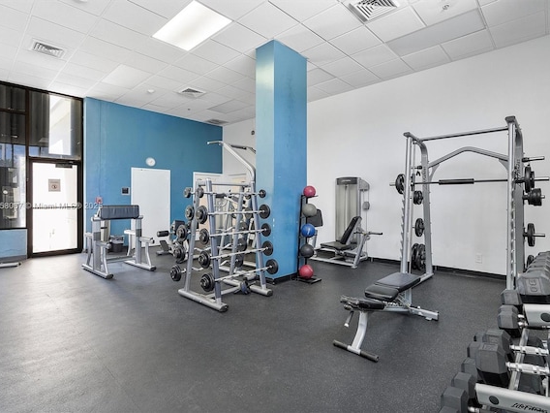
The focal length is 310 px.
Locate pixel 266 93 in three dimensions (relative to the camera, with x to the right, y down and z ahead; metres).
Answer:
(-0.10, -1.52, 4.13)

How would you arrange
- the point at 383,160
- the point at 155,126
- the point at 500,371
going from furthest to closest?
the point at 155,126 > the point at 383,160 > the point at 500,371

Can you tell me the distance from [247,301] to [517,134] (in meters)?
3.39

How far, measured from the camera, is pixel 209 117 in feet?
26.2

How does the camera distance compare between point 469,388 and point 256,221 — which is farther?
point 256,221

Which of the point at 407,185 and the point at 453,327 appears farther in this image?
the point at 407,185

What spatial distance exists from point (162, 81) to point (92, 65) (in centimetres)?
107

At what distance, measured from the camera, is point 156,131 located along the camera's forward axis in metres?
7.47

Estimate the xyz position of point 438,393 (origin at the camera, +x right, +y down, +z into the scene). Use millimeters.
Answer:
(936, 1066, 1707)

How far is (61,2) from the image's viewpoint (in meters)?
3.31

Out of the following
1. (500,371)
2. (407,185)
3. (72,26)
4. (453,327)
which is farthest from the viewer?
(72,26)

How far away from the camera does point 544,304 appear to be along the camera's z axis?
3.59ft

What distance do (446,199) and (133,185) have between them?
634 cm

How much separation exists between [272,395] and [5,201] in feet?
20.8

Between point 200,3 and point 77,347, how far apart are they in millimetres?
3466

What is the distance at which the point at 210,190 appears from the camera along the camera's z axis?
3.34 metres

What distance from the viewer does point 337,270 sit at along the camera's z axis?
4842mm

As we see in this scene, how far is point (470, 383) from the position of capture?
131 cm

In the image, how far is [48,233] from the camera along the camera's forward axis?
6199 mm

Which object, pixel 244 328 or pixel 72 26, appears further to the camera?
pixel 72 26

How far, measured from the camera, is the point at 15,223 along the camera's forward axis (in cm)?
581

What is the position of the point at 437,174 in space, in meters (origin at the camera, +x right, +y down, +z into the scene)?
(2.56, -0.51, 4.70)

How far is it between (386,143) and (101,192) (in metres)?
5.78
